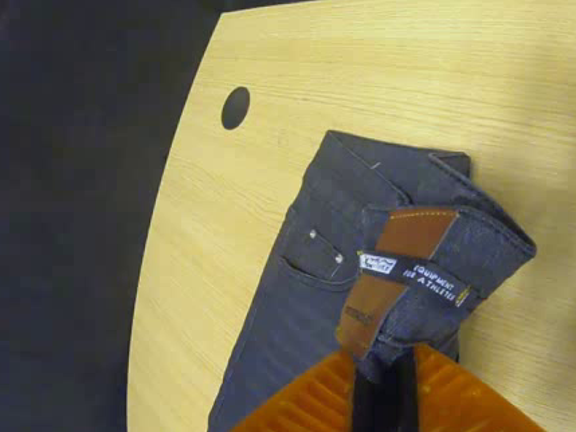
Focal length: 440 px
Of the surface at 416,183 and the surface at 234,32, the one with the larger depth is the surface at 234,32.
The Euclidean distance from the surface at 416,183 to the surface at 83,26 measures 17.3 inches.
The range from the camera to the surface at 336,99 is 15.2 inches.
Taking depth into account, the surface at 320,294 and the surface at 336,99 are 7.9 inches apart.
The depth of the surface at 320,294 is 13.7 inches.
